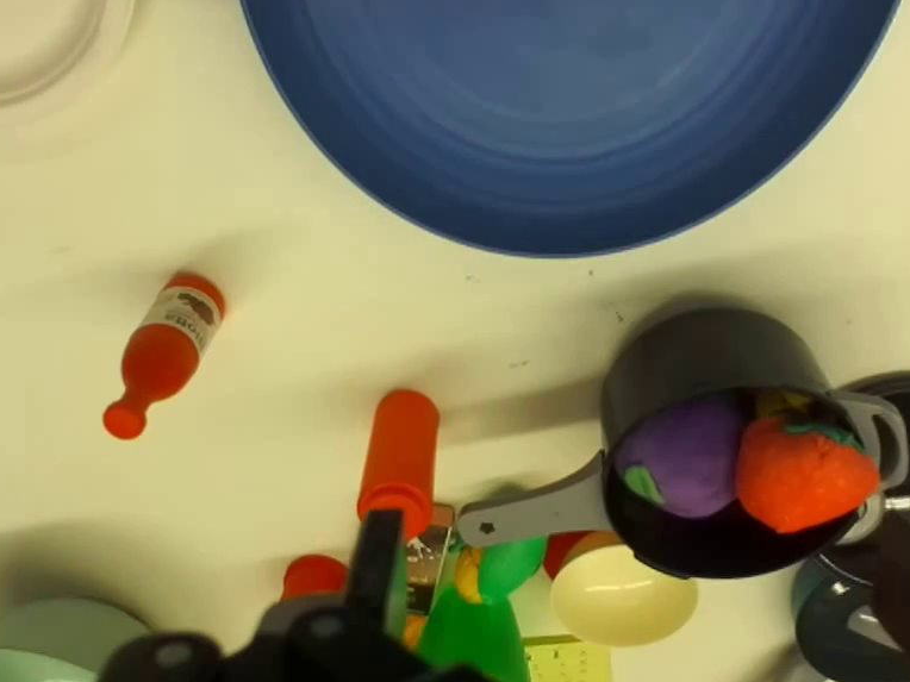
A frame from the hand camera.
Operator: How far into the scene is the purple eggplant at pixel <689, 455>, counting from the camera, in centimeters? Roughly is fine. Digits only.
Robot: 39
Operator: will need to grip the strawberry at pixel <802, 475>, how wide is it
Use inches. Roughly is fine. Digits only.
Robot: 2
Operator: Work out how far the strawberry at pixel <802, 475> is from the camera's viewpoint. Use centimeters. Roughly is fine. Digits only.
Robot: 36
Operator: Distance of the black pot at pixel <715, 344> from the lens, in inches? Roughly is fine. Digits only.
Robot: 15
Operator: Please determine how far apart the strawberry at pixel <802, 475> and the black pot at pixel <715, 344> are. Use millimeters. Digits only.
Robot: 69
